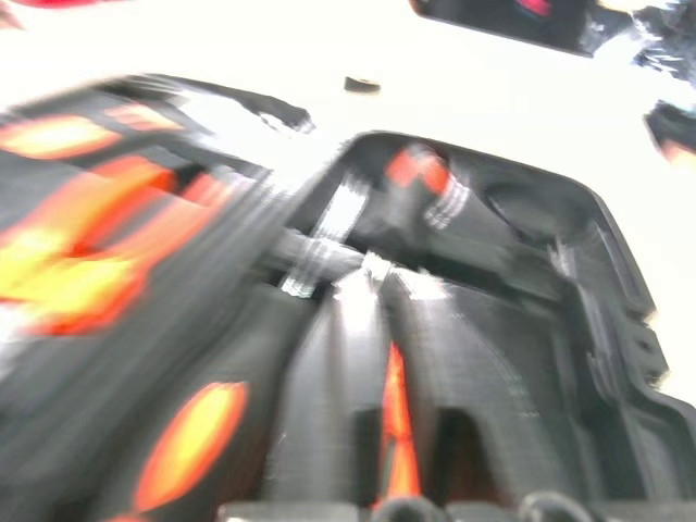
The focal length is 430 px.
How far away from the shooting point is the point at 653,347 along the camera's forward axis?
136 millimetres

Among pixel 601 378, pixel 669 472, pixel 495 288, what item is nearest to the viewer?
pixel 669 472

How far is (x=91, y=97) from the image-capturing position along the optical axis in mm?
234

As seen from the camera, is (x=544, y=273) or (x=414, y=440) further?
(x=544, y=273)

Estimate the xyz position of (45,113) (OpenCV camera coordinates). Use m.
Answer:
(-0.150, -0.074, 0.210)

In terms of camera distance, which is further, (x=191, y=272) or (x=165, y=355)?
(x=191, y=272)

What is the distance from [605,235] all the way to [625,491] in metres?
0.12

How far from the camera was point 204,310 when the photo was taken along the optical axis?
4.99 inches

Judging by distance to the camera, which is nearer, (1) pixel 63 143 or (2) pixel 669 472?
(2) pixel 669 472

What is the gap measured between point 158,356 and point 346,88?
32.6cm

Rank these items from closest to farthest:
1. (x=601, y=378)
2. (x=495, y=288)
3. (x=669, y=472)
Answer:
(x=669, y=472) < (x=601, y=378) < (x=495, y=288)

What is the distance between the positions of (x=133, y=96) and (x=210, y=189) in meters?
0.11

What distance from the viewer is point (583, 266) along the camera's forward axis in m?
0.17

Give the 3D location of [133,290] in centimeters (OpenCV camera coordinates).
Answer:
(-6.4, 0.8, 12.6)

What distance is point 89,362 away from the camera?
0.10 metres

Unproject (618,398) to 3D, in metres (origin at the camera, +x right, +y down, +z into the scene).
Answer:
(0.078, 0.039, 0.124)

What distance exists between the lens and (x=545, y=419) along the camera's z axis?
0.13 meters

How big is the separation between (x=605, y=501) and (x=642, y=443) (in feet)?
0.06

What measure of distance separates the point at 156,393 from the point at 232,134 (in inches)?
6.10

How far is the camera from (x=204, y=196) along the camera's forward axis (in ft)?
0.58

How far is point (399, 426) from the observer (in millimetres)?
129

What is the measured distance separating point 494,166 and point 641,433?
0.15 m

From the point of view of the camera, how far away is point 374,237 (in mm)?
177
